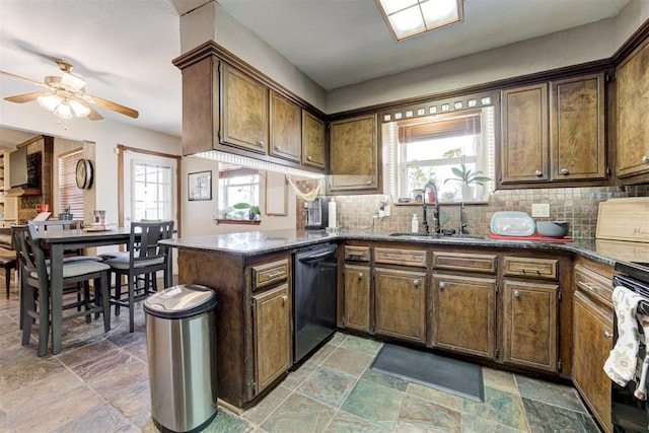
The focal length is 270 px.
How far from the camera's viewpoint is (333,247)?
7.79ft

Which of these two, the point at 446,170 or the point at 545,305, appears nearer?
the point at 545,305

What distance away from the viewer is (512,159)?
2246 millimetres

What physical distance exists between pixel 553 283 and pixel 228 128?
8.11 feet

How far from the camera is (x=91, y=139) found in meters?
3.93

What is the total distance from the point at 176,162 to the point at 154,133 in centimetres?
60

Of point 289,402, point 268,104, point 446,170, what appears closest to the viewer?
point 289,402

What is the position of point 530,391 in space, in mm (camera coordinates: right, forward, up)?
(1321, 1736, -1123)

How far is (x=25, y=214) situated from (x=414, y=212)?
7.57 metres

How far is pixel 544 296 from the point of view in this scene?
1815 mm

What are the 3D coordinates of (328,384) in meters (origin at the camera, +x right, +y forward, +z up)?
(0.02, 1.81, -1.12)

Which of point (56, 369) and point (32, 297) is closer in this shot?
point (56, 369)

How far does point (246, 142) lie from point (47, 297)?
2.10 metres

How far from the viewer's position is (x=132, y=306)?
2.63 m

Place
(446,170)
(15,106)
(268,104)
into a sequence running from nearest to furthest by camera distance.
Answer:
(268,104), (446,170), (15,106)

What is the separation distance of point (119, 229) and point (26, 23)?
1989 mm

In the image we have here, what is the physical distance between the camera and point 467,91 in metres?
2.42

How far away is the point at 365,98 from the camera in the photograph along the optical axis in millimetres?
2928

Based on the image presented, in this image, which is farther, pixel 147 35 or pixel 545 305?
pixel 147 35

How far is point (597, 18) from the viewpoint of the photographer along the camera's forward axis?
1.99 metres

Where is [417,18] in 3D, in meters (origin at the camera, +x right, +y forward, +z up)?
(0.61, 1.78, 1.30)

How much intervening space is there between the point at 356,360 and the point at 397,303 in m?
0.55

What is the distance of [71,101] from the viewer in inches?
104
